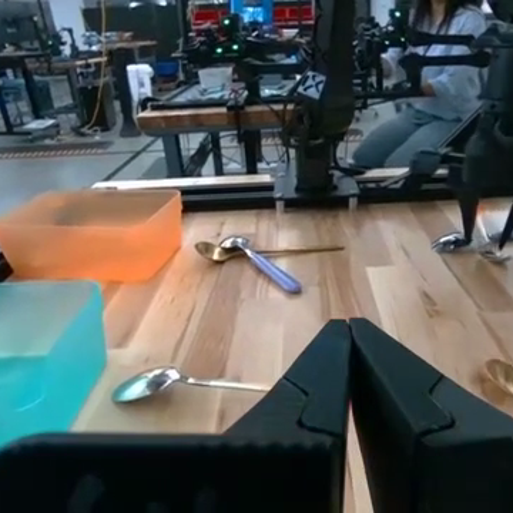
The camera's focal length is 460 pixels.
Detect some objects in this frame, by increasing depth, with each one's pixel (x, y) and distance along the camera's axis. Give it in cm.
1. silver spoon: [154, 381], 34.2 cm
2. silver spoon: [285, 281], 47.9 cm
3. gold spoon: [207, 250], 54.9 cm

